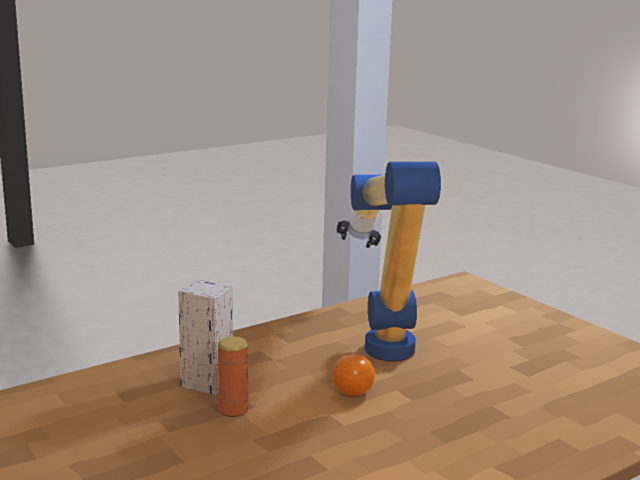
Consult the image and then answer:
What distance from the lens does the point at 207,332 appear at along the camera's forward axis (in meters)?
1.631

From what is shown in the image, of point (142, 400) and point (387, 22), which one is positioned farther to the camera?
point (387, 22)

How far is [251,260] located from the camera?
4375mm

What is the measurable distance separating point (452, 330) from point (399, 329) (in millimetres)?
201

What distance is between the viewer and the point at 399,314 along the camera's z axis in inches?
70.77

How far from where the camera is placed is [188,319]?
164.1 cm

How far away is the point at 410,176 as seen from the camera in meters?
1.601

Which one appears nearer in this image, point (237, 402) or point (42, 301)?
point (237, 402)

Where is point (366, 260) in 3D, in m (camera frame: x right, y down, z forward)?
(0.181, 0.080, 3.510)

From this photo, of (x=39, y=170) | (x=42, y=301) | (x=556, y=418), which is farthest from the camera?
(x=39, y=170)

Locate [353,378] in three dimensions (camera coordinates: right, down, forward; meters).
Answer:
(0.061, 0.251, 1.636)

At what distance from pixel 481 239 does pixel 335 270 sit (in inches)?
57.97

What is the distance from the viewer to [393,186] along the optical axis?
1599 millimetres

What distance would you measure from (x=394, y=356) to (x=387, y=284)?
0.155m

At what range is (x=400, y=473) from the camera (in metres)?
1.432

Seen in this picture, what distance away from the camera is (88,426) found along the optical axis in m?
1.547

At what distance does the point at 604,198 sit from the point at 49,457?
15.655ft

